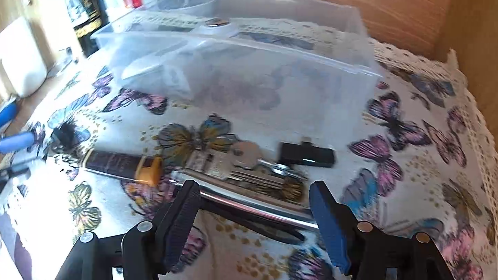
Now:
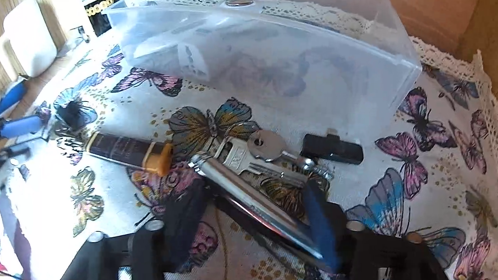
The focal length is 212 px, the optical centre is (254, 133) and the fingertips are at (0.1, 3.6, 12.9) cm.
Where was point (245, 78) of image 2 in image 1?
[225, 95]
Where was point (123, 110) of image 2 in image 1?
[115, 129]
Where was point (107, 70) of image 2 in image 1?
[97, 91]
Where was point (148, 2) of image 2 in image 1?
[133, 24]
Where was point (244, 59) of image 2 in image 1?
[224, 77]
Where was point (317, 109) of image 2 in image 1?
[291, 120]
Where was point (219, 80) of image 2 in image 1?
[202, 98]
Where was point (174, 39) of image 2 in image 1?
[159, 61]
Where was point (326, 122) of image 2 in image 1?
[300, 131]
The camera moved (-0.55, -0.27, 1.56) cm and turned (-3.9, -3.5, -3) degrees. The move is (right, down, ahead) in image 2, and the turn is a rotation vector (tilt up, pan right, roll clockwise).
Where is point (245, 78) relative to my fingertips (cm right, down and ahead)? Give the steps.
Match in image 1: (225, 95)
Lens distortion: small
With the camera's turn undone = (225, 95) rotated by (3.9, 3.5, 3) degrees = (240, 79)
Shift in x = 240 - 245 = -5 px, too small to triangulate
Depth by eye ~ 15.0 cm
Right of the camera = (x - centre x) * depth / focal length = (245 - 254) * 15.0 / 212 = -0.6 cm
Down from the camera = (y - centre y) * depth / focal length = (78 - 133) * 15.0 / 212 = -3.9 cm
From the fingertips = (right, down, depth) - fingertips = (-0.6, -3.9, 15.0) - (0.1, 3.6, 12.9) = (-0.7, -7.5, 2.1) cm
Would the fingertips close on that exact spot? no
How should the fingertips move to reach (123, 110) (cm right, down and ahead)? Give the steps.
Match in image 1: (115, 129)
Lens distortion: too large to triangulate
Depth by eye ~ 15.9 cm
Right of the camera ~ -11.4 cm
Down from the camera ~ -2.0 cm
From the fingertips = (right, down, depth) - fingertips = (-11.4, -2.0, 15.9) - (0.1, 3.6, 12.9) = (-11.5, -5.6, 3.0) cm
Would the fingertips close on that exact spot? no
